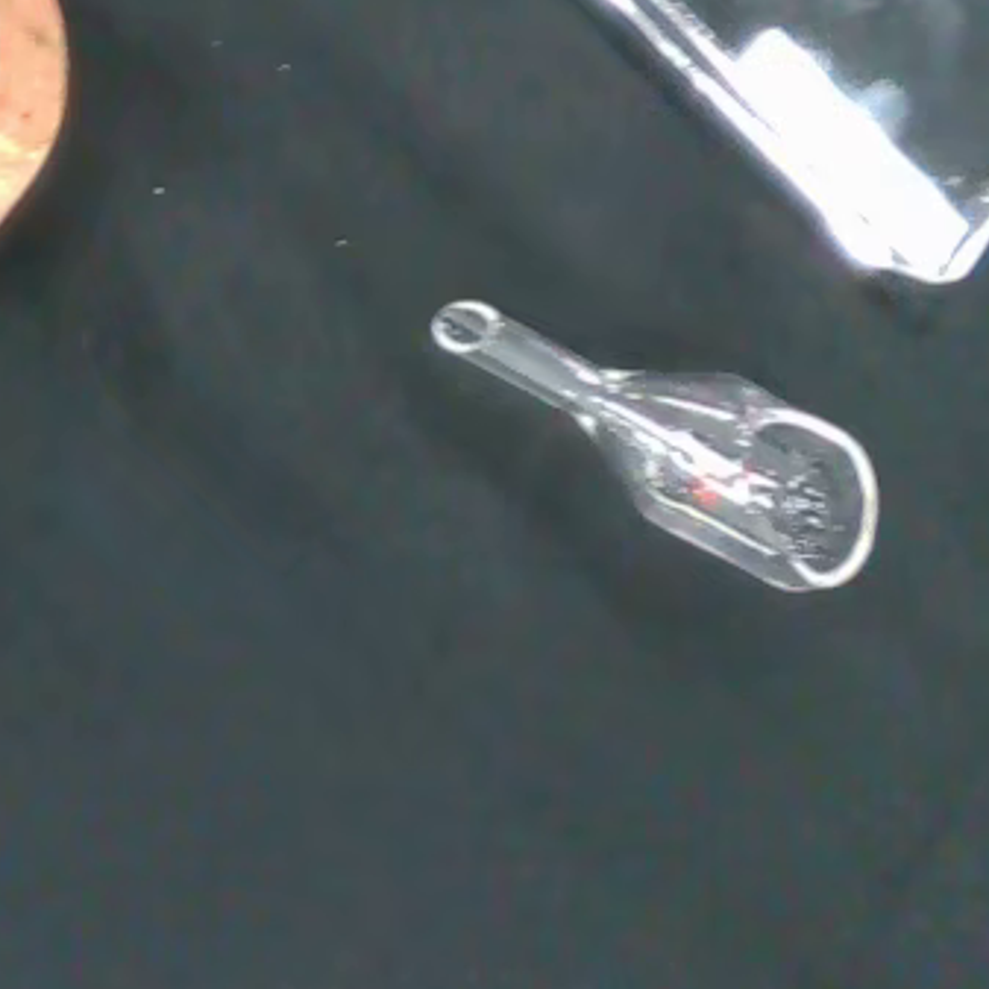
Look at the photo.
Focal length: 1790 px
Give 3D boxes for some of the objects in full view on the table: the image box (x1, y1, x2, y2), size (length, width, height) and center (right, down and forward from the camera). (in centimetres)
1. clear glass scoop: [431, 302, 877, 593]; [10.6, 3.5, 2.2]; [3.4, -1.2, 38.8] cm

